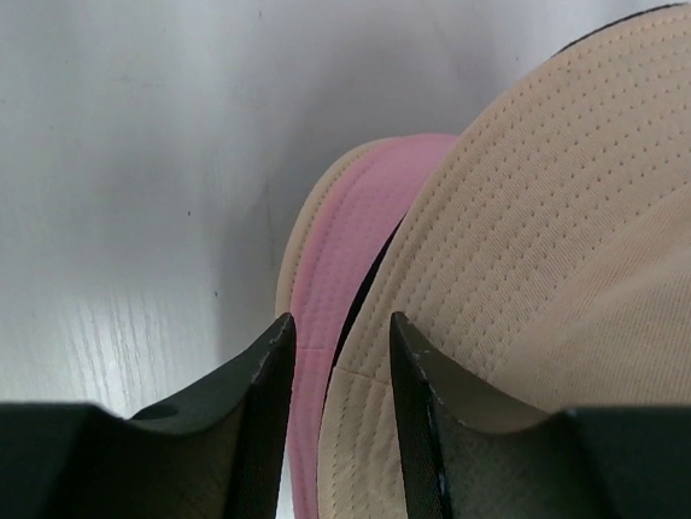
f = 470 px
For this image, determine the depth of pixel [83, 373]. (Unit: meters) Pixel [83, 373] has a depth from the camera of 0.209 m.
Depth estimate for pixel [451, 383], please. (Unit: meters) The camera sees pixel [451, 383] at a depth of 0.091 m.
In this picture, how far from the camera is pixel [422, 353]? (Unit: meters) The depth at pixel [422, 353] is 0.109 m.
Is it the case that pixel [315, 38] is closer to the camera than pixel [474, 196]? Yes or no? No
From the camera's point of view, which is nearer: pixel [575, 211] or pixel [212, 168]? In the depth comparison of pixel [575, 211] and pixel [212, 168], the closer one is pixel [575, 211].
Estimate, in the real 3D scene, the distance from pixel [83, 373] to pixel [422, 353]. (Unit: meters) The straight-line distance between pixel [83, 373] and pixel [422, 353] is 0.171 m.
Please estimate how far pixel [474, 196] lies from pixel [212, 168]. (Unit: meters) From pixel [474, 196] to pixel [212, 168] it is 0.134 m.
